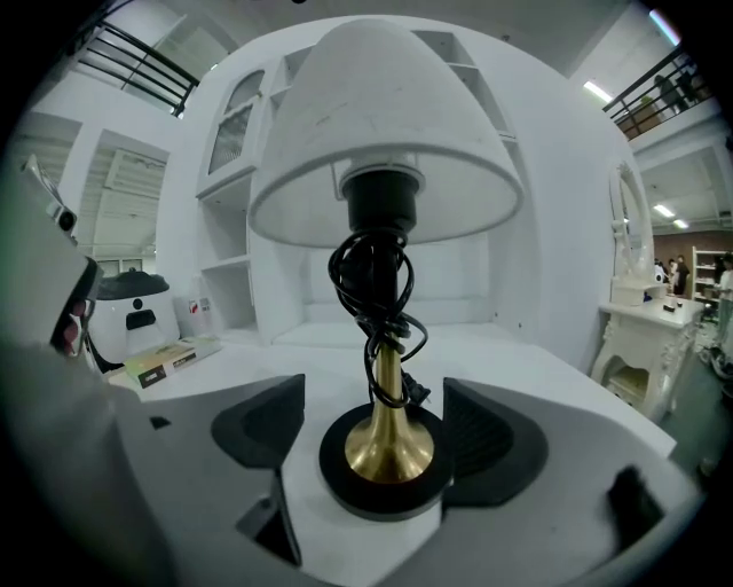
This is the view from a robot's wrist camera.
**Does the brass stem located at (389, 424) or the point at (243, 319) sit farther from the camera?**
The point at (243, 319)

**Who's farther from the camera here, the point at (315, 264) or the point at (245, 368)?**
The point at (315, 264)

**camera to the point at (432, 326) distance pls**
549 millimetres

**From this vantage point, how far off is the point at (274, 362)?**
346 millimetres

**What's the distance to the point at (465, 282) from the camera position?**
563 millimetres

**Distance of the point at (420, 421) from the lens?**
158 millimetres

